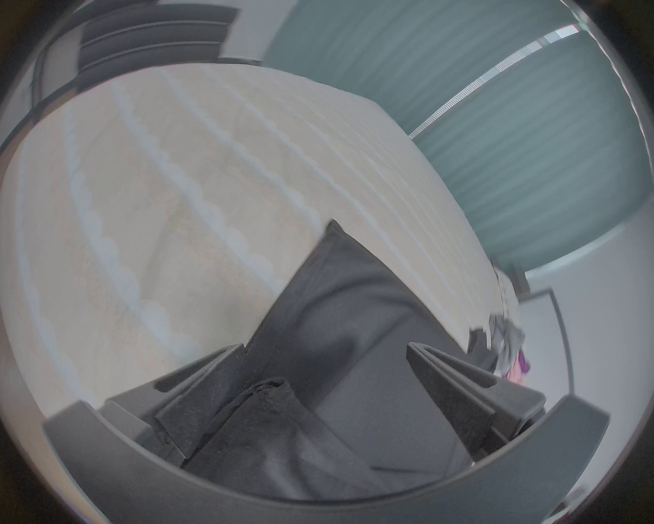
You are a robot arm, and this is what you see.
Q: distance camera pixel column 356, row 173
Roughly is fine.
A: Somewhere near 27 cm.
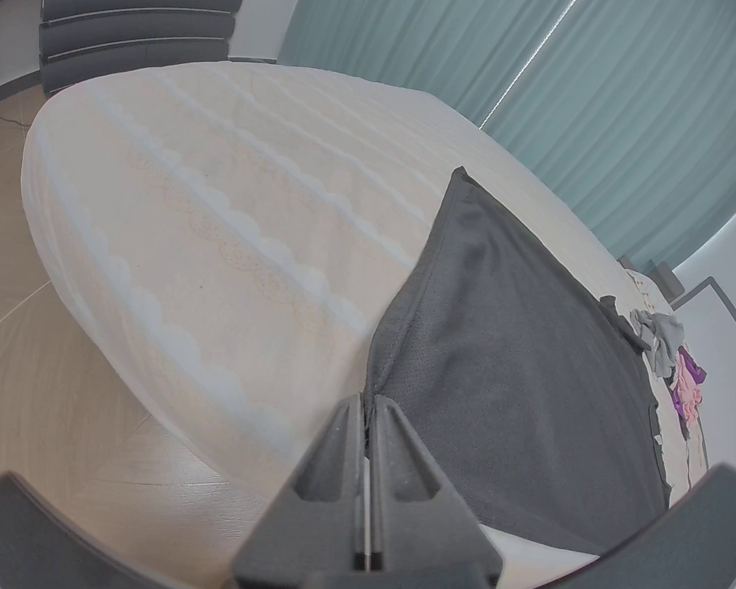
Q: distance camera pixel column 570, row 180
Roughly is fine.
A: Somewhere near 122 cm.
